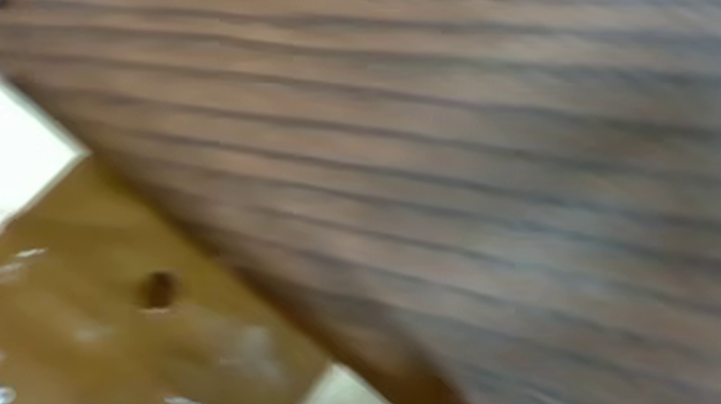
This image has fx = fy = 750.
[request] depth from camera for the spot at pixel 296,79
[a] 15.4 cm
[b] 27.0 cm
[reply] [a]
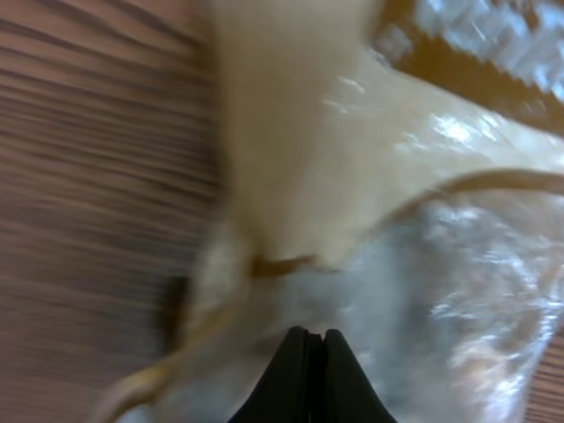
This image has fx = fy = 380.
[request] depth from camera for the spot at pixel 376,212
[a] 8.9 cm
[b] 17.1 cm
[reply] [a]
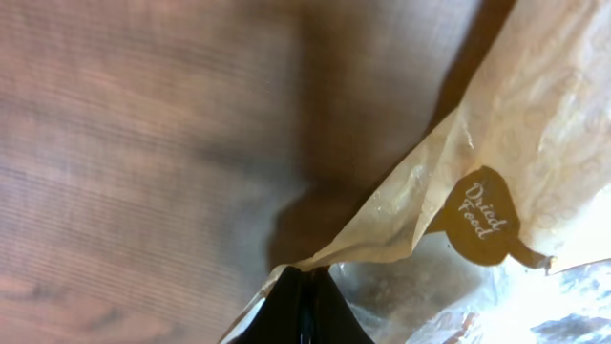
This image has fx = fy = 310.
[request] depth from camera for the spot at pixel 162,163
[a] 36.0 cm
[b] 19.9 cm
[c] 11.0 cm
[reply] [c]
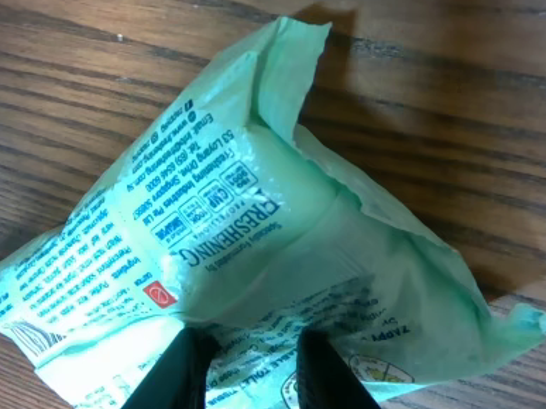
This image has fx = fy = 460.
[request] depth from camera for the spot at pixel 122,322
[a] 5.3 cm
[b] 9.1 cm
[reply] [b]
